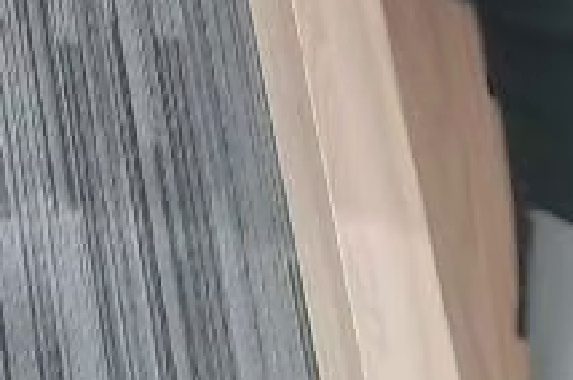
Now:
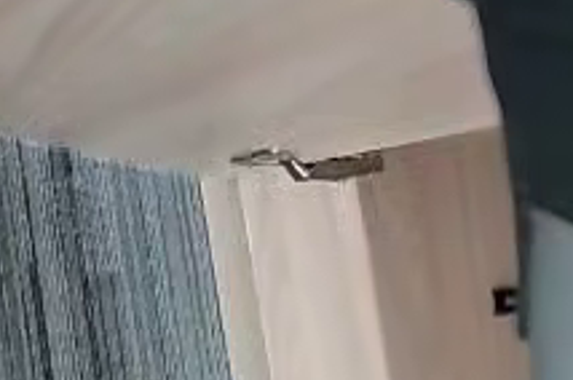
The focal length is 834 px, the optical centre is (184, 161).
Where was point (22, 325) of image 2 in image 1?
[107, 67]
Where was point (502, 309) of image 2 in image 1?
[494, 80]
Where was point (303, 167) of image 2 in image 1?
out of view
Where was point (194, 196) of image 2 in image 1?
out of view
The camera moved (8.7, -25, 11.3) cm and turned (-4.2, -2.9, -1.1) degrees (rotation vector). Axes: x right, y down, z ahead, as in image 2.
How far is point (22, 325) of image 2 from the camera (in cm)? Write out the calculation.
Match in image 1: (107, 67)
Lens distortion: small
With the camera's turn undone = (107, 67) rotated by (4.2, 2.9, 1.1) degrees = (151, 4)
Disparity in y = 4 - 325 = -321 px
Pixels from centre = 4 - 161 = -157 px
Depth = (focal length * move down - pixels from centre * move ahead) / disparity = (834 * (-25) - (-157) * 11.3) / (-321) = (-20850 - (-1774.1)) / (-321) = -19075.9 / (-321) = 59.4 cm
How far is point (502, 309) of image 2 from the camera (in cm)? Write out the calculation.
Match in image 1: (494, 80)
Lens distortion: small
With the camera's turn undone = (494, 80) rotated by (4.2, 2.9, 1.1) degrees = (548, 22)
Disparity in y = 22 - 309 = -287 px
Pixels from centre = 22 - 161 = -139 px
Depth = (focal length * move down - pixels from centre * move ahead) / disparity = (834 * (-25) - (-139) * 11.3) / (-287) = (-20850 - (-1570.7)) / (-287) = -19279.3 / (-287) = 67.2 cm
